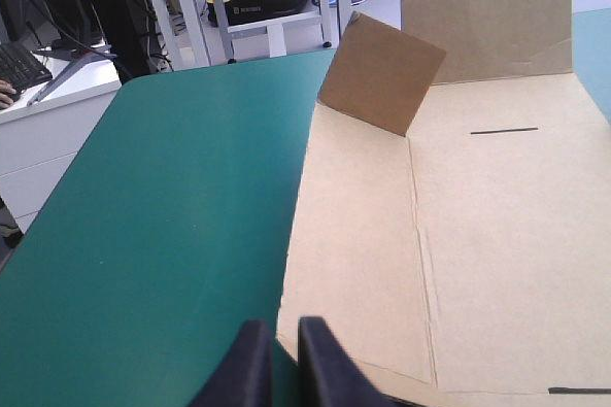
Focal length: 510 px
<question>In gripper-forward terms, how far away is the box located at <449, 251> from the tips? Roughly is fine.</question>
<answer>24 cm.</answer>
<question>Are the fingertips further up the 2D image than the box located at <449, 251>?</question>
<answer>No.</answer>
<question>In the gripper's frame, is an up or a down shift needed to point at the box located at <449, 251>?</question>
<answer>Down.</answer>
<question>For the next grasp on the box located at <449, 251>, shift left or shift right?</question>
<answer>Right.</answer>
